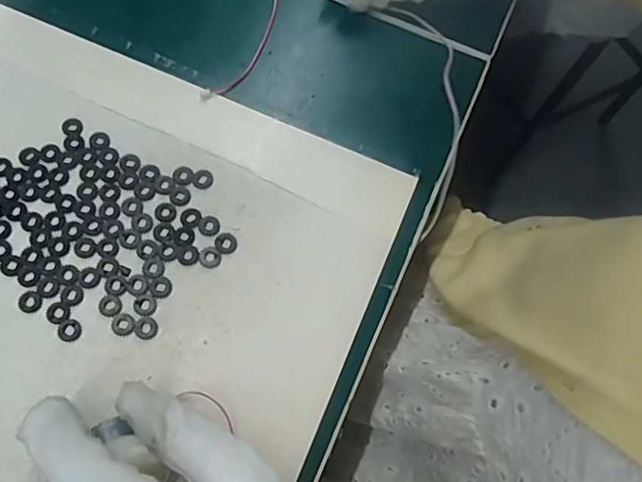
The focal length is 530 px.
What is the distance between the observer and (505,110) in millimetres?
1050

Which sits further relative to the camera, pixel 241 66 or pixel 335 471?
pixel 335 471

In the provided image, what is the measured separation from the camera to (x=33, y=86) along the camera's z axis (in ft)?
0.90

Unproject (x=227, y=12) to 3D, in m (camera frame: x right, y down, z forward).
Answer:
(-0.057, -0.136, 0.319)

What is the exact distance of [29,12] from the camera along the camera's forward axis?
0.29m

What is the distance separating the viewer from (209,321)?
24.0cm

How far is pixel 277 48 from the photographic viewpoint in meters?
0.31

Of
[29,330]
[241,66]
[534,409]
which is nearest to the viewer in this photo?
[29,330]

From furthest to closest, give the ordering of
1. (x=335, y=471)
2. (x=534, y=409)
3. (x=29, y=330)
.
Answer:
(x=335, y=471) > (x=534, y=409) > (x=29, y=330)

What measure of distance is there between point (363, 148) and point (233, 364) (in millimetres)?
137

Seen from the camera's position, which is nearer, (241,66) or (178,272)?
(178,272)

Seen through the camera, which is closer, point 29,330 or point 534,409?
point 29,330

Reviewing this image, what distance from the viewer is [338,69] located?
12.26 inches

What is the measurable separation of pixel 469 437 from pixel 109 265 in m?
0.20

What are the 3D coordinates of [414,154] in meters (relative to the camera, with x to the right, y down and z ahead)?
(0.048, -0.046, 0.299)

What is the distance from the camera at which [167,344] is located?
0.23 m

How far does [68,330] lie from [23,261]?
0.138 feet

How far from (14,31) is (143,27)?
0.07m

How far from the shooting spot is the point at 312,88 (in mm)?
305

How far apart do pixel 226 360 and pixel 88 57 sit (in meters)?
0.19

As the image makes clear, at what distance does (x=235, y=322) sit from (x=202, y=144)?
0.323 feet

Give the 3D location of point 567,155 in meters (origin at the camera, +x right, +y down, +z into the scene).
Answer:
(0.587, -0.203, 1.421)

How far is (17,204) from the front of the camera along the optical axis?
24.5 cm
